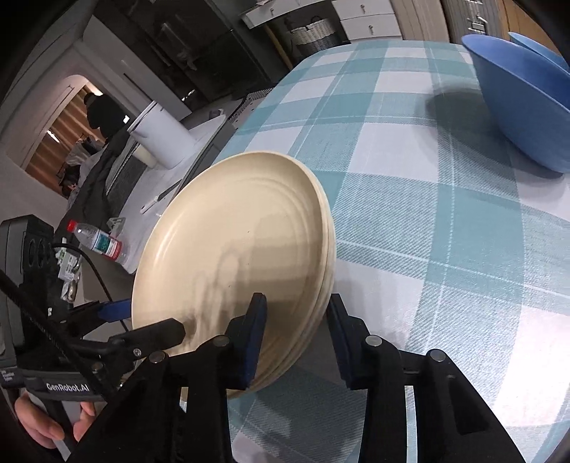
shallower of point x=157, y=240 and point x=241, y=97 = point x=157, y=240
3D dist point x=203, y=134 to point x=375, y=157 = 66.2 centimeters
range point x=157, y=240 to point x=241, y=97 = 208.4 centimeters
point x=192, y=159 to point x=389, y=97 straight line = 55.2 centimeters
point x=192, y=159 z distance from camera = 55.5 centimeters
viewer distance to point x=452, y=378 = 5.1 centimeters
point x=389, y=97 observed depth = 19.1 centimeters
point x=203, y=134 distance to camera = 61.9 centimeters
